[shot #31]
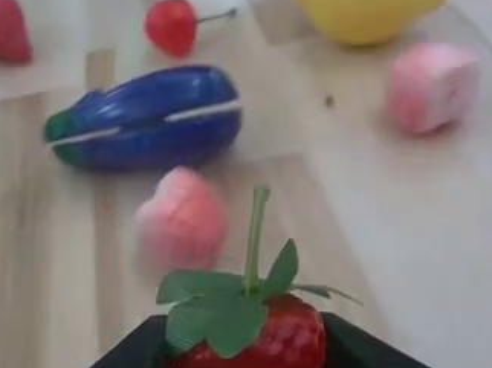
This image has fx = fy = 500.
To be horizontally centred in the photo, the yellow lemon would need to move left.
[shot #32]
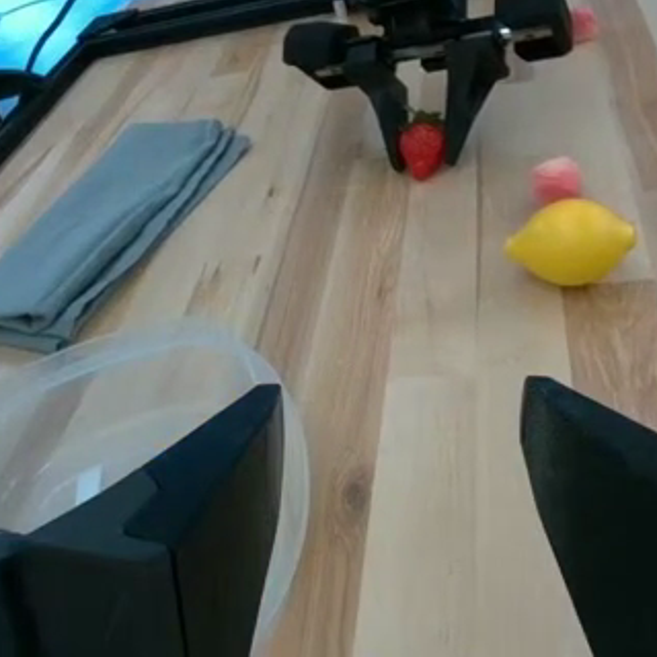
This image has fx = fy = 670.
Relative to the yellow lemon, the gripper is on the left.
